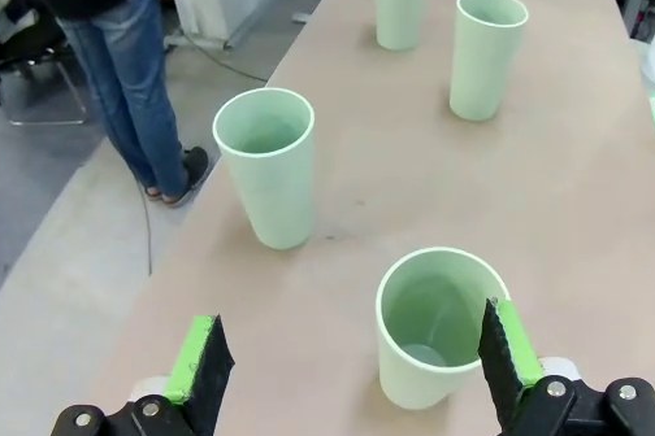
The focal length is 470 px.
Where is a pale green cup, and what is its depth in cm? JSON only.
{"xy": [264, 125], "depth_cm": 44.6}
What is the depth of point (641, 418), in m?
0.07
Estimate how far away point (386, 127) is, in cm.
61.1
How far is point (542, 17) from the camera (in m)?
0.79
